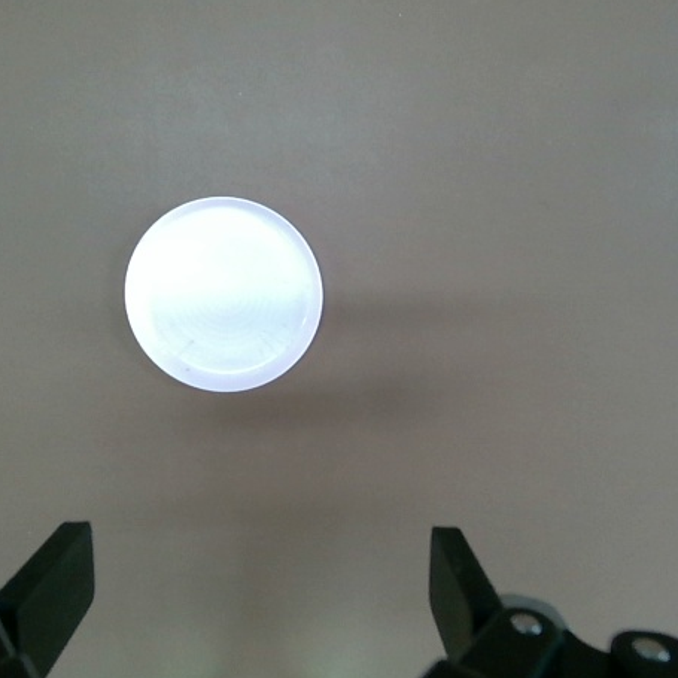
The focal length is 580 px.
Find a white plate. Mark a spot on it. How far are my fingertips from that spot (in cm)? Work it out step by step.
Where the fingertips would meet: pixel (266, 540), depth ~ 16.4 cm
White plate: pixel (222, 276), depth ~ 55.0 cm
Forward = object depth - fingertip depth = 55.0 - 16.4 = 38.6 cm
Right of the fingertips ~ -6.7 cm
Down from the fingertips ~ -11.1 cm
Total distance = sqrt(forward**2 + right**2 + down**2) = sqrt(38.6**2 + (-6.7)**2 + (-11.1)**2) = 40.7 cm
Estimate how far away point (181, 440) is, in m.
0.58
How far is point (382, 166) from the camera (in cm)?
54.3
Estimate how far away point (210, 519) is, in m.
0.60
